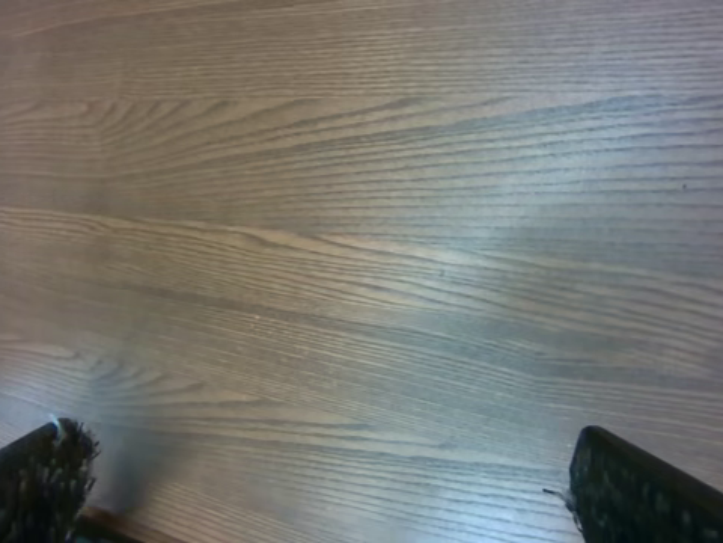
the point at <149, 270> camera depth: 510 millimeters
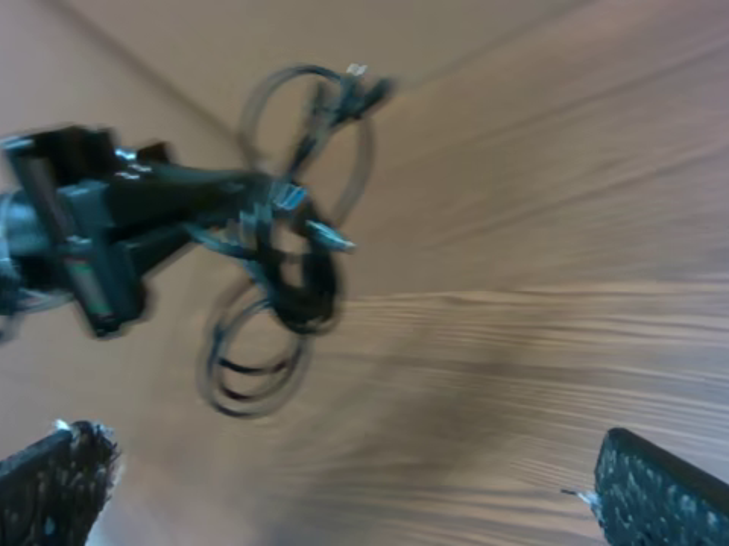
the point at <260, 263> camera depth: 243 millimeters
